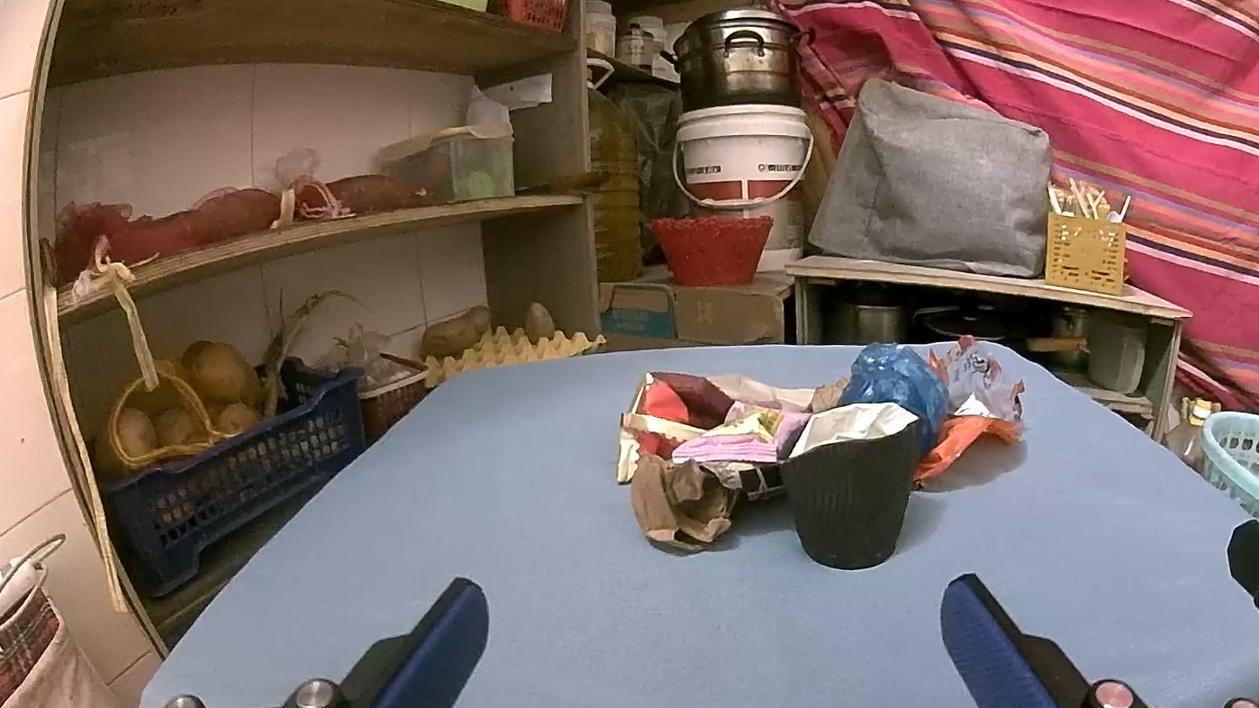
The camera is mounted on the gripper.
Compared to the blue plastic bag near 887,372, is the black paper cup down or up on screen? down
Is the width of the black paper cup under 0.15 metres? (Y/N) Y
